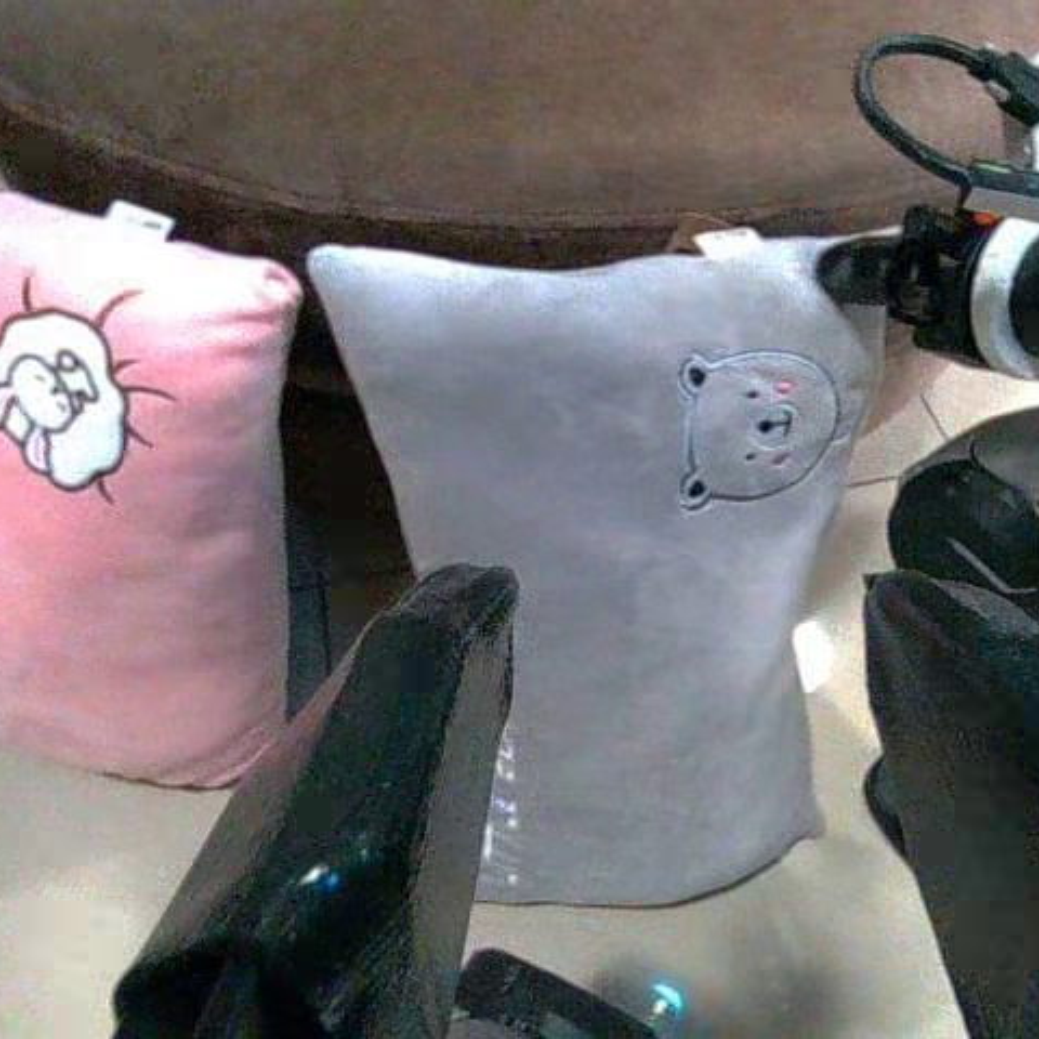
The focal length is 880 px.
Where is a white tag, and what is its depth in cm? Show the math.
Position in the image: (730, 243)
Edge pixels: (697, 248), (761, 238)
Span in pixels = sqrt((761 - 697)^2 + (248 - 238)^2) = 65 px
Real span: about 3.1 cm
Depth = focal length * real span / span in pixels = 880 * 3.1 / 65 = 42.0 cm
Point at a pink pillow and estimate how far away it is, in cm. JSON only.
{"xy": [100, 362], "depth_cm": 40.3}
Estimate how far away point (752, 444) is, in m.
0.406
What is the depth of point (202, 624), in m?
0.490
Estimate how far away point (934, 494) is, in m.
0.409
